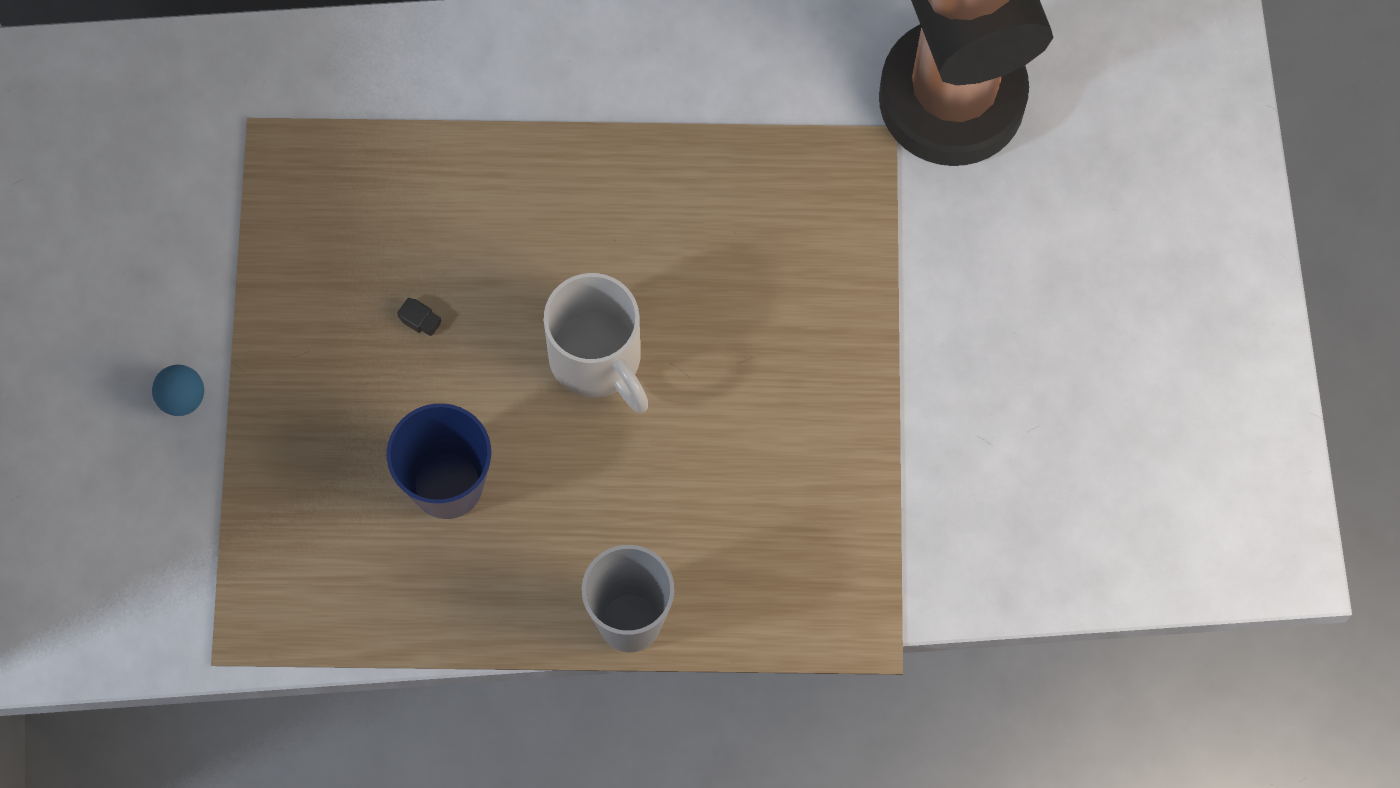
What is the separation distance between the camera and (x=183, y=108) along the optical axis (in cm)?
230.8

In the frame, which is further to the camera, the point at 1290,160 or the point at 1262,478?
the point at 1290,160

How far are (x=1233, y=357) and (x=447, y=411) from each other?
0.617 meters

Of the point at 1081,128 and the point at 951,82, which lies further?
the point at 1081,128

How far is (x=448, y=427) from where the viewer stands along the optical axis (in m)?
2.170

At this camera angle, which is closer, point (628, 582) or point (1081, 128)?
point (628, 582)

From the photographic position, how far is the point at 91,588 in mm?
2183

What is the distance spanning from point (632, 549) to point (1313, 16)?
1255mm

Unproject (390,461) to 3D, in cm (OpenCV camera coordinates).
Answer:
(-22.9, 5.0, 212.6)

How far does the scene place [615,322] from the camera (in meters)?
2.246

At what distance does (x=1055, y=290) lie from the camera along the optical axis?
2265 mm

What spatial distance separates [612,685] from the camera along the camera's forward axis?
277.6 cm

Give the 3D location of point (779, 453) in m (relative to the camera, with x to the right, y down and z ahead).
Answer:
(0.061, 0.046, 2.218)

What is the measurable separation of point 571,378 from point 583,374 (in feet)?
0.071

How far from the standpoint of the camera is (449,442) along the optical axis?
2.194 m

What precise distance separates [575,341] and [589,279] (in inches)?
3.08

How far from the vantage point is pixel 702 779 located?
9.016 ft
